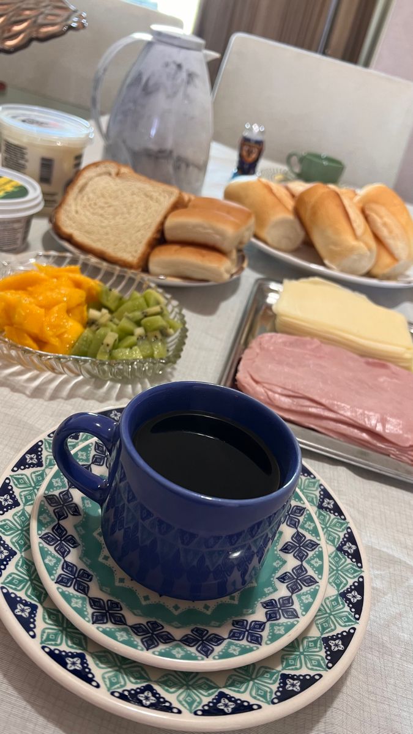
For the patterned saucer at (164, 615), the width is 15.3 centimetres.
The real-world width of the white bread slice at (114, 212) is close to 11.9 centimetres.
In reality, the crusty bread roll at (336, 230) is 5.9 centimetres wide.
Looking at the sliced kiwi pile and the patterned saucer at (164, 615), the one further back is the sliced kiwi pile.
